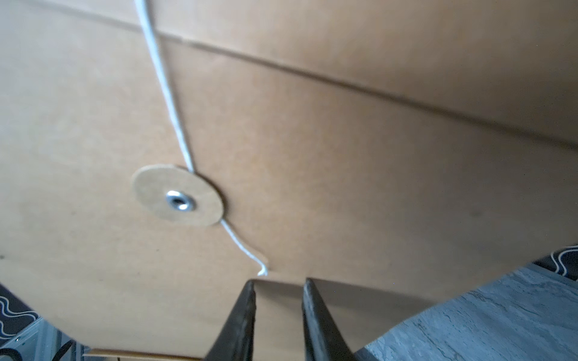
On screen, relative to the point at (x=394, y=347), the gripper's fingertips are higher.
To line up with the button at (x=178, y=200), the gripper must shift left.
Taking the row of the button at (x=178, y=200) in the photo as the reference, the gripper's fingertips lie below it.
